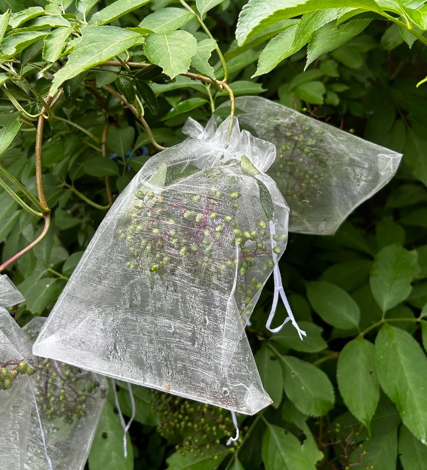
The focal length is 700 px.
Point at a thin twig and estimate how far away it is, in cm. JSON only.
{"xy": [105, 155], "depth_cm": 77.5}
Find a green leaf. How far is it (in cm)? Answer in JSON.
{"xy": [94, 51], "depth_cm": 49.0}
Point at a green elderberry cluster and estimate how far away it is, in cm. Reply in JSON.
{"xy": [200, 236], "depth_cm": 53.6}
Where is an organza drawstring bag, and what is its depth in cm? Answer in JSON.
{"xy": [179, 275], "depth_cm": 53.5}
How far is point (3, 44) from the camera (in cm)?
53.4
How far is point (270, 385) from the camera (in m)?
0.723
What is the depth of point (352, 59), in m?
0.839
